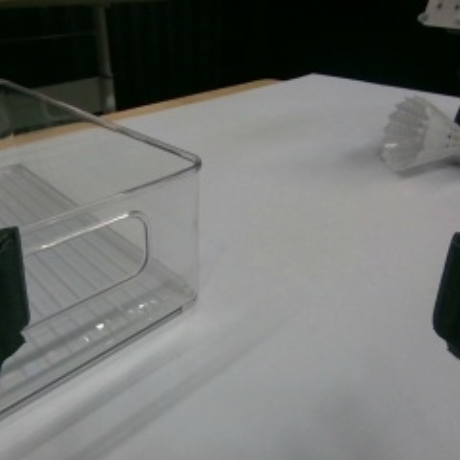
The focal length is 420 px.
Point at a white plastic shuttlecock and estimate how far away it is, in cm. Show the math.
Position in the image: (424, 138)
Opposite edges: (389, 120), (444, 158)
Apparent size = √((444 − 389)² + (158 − 120)²) = 67 px
True size ≈ 5.9 cm
Distance = focal length × true size / apparent size = 420 × 5.9 / 67 = 37.0 cm
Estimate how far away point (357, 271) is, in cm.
24.2
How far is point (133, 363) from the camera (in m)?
0.185
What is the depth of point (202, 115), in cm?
50.9
